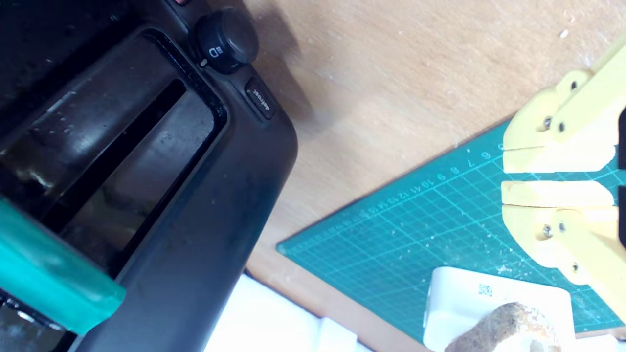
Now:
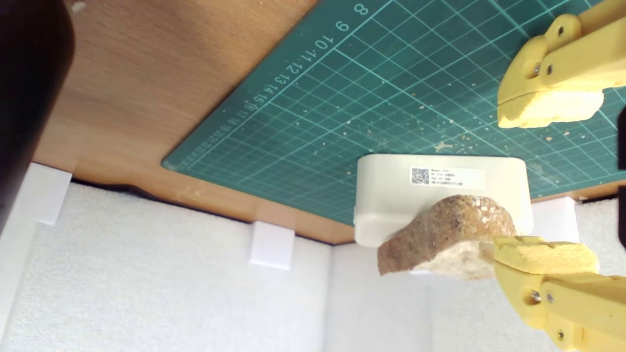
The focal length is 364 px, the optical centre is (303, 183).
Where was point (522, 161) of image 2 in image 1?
[567, 292]
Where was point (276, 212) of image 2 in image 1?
[347, 311]
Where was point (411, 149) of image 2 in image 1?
[478, 268]
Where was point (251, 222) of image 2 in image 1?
[321, 317]
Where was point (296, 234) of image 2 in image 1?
[358, 340]
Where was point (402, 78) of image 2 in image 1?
[476, 213]
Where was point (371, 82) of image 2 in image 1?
[454, 212]
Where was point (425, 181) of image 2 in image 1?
[489, 294]
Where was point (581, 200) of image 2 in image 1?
[621, 340]
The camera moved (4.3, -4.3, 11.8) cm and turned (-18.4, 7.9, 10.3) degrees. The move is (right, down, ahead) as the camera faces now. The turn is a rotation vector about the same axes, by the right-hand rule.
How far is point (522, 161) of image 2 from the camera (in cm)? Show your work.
Match in image 1: (567, 292)
Lens distortion: small
Corrected for the turn = (567, 292) rotated by (18.4, -7.9, -10.3) degrees = (496, 129)
Shift in y = 129 - 161 = -32 px
Pixels from centre = 129 - 183 = -54 px
Depth = (focal length * move down - pixels from centre * move ahead) / shift = (364 * (-4.3) - (-54) * 11.8) / (-32) = (-1565.2 - (-637.2)) / (-32) = -928 / (-32) = 29.0 cm
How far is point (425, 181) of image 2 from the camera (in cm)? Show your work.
Match in image 1: (489, 294)
Lens distortion: small
Corrected for the turn = (489, 294) rotated by (18.4, -7.9, -10.3) degrees = (430, 144)
Shift in y = 144 - 181 = -37 px
Pixels from centre = 144 - 183 = -39 px
Depth = (focal length * move down - pixels from centre * move ahead) / shift = (364 * (-4.3) - (-39) * 11.8) / (-37) = (-1565.2 - (-460.2)) / (-37) = -1105 / (-37) = 29.9 cm
